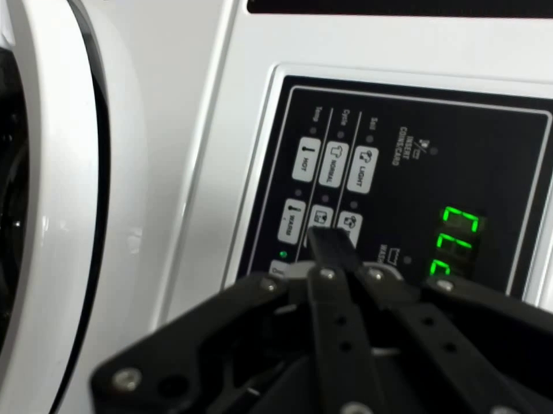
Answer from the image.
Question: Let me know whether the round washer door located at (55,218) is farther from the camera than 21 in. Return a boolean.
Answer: False

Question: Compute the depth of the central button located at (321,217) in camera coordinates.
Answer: Looks like 8.5 in.

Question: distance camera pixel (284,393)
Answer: I'd estimate 3.3 in.

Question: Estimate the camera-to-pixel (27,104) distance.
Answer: Estimated at 11.1 in.

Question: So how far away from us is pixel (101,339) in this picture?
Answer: Maybe 10.8 in.

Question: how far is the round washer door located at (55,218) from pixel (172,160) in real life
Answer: The distance is about 3.4 in.

